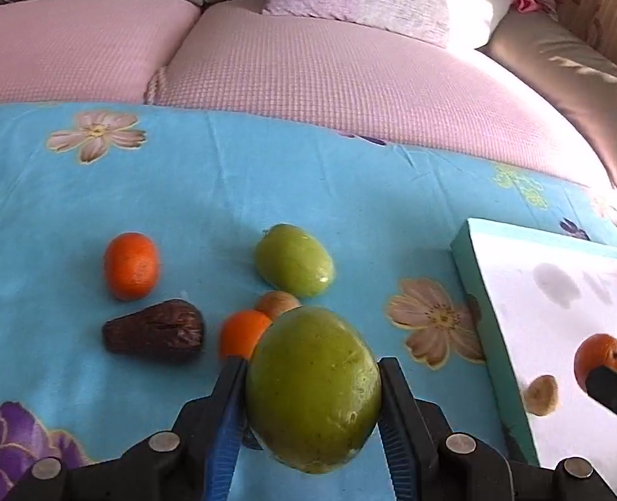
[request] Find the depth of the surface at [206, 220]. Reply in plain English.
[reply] The surface at [206, 220] lies at roughly 10.7in from the camera.
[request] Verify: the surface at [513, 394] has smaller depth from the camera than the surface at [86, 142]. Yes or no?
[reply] yes
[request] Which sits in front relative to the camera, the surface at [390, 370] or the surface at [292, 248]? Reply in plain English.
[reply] For the surface at [390, 370] versus the surface at [292, 248], closer to the camera is the surface at [390, 370].
